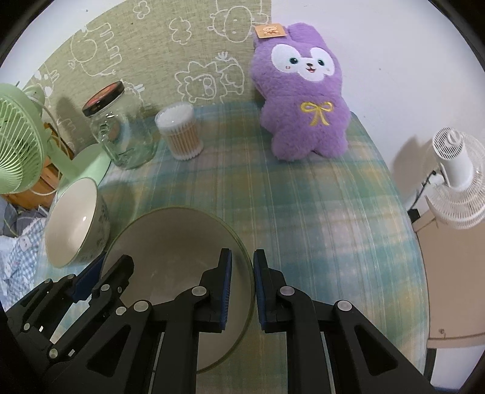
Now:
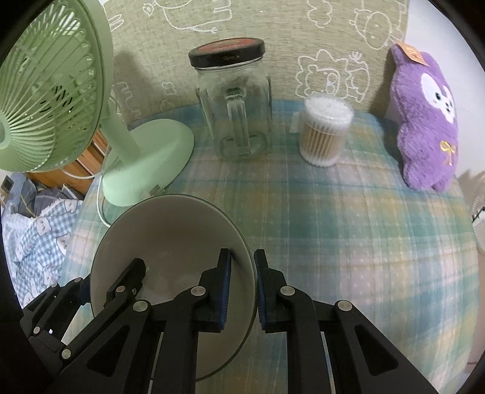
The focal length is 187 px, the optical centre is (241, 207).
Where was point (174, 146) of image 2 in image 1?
[96, 164]
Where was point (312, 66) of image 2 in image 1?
[187, 78]
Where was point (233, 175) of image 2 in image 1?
[126, 179]
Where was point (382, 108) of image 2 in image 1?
hidden
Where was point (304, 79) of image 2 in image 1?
[185, 90]
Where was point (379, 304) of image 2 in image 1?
hidden
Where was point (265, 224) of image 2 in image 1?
[137, 209]
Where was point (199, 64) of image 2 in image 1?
[86, 114]
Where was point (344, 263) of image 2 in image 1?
hidden
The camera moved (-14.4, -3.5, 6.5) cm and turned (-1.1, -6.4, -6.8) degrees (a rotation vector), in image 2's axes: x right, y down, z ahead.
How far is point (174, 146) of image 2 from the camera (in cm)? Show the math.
In image 1: (96, 164)
Lens distortion: too large to triangulate
Depth by eye ≈ 23.7 cm
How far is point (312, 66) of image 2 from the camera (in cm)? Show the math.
In image 1: (187, 78)
Lens distortion: too large to triangulate
Depth by eye ≈ 20.5 cm
